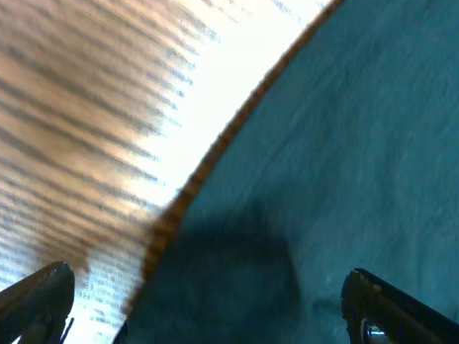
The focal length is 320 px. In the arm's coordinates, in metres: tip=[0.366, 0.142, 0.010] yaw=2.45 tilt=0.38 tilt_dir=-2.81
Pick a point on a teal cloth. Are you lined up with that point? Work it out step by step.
Teal cloth: pixel (369, 176)
Going straight down, the gripper lands at: (196, 254)
Offset right in the image: about 0.068 m
Offset up in the image: about 0.026 m
Image right, in the arm's axes = (cos(yaw), sin(yaw)) = (cos(2.45), sin(2.45)) = (-0.770, 0.638)
Image up, in the arm's axes = (-sin(yaw), cos(yaw)) = (-0.638, -0.770)
Move = offset right * image right + offset up * image up = 0.068 * (-0.770, 0.638) + 0.026 * (-0.638, -0.770) = (-0.069, 0.023) m
Goal = tip + move = (0.366, 0.142) + (-0.069, 0.023) = (0.297, 0.165) m
Length of the move = sqrt((-0.069)^2 + 0.023^2) = 0.073 m
Lined up (within 0.02 m)? 0.073 >= 0.02, so no
